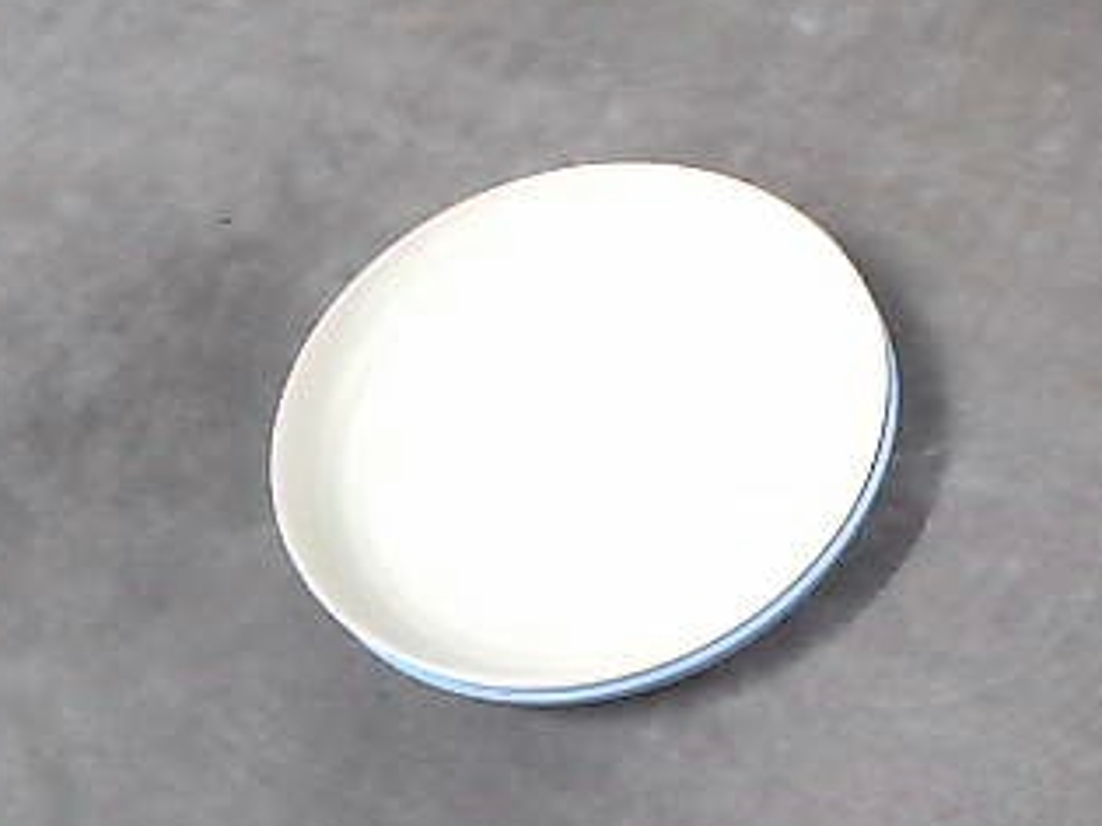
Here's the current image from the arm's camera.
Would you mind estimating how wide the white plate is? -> about 19.9 centimeters
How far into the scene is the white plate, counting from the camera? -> about 52.7 centimeters
